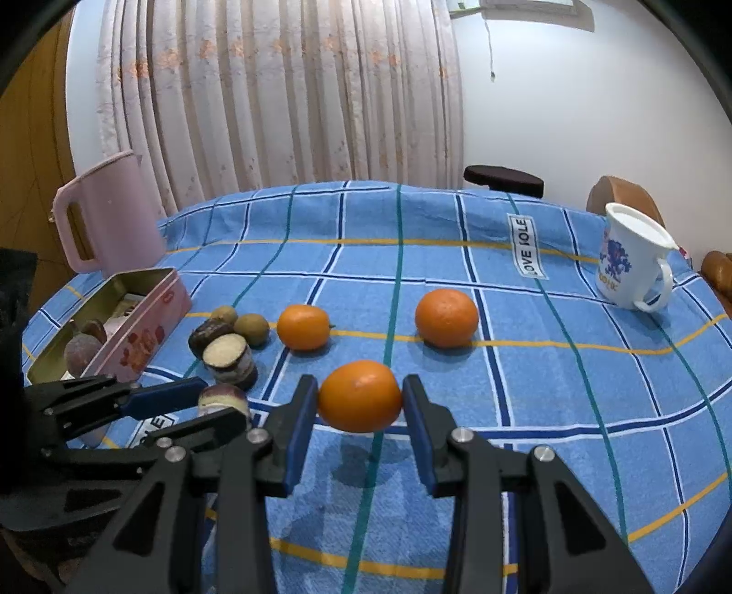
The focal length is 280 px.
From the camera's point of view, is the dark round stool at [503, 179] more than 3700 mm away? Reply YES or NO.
NO.

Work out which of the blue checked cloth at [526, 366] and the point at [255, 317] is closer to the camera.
The blue checked cloth at [526, 366].

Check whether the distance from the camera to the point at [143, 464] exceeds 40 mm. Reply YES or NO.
YES.

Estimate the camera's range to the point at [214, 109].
750 mm.

